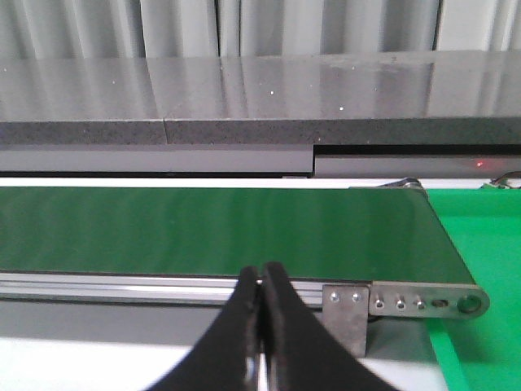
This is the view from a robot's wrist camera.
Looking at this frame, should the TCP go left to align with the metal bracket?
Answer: no
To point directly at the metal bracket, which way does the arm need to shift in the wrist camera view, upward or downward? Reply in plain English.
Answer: Camera frame says down.
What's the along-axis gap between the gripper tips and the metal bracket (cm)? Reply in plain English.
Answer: I'd say 15.2 cm.
